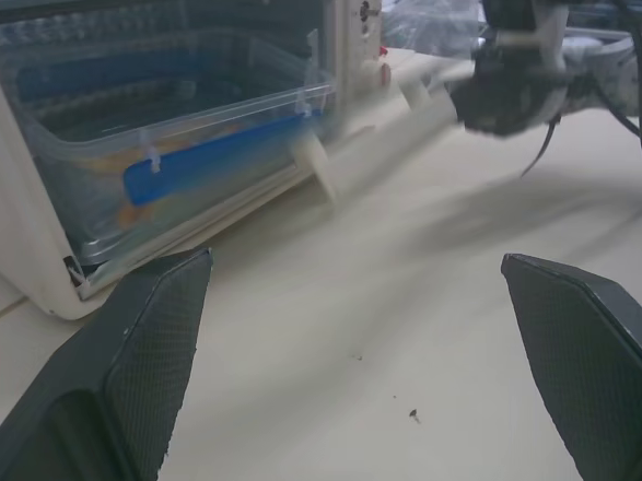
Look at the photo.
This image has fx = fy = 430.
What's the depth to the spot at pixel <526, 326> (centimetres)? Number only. 9.0
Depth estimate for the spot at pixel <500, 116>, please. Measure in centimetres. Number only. 31.0
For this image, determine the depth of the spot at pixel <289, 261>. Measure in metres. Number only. 0.299
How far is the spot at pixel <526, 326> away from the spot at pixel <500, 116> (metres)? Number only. 0.260
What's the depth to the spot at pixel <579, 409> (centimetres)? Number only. 7.2
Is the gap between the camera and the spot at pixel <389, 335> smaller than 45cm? Yes.
